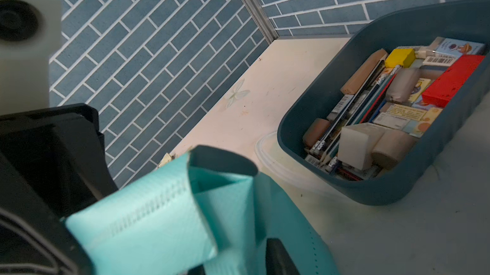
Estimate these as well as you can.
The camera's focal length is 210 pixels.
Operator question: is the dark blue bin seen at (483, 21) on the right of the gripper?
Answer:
yes
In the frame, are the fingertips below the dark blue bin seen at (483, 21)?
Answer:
Yes.
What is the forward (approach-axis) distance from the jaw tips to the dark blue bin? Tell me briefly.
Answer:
8.0 in.
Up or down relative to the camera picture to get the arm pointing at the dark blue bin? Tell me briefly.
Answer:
Move up in the image.
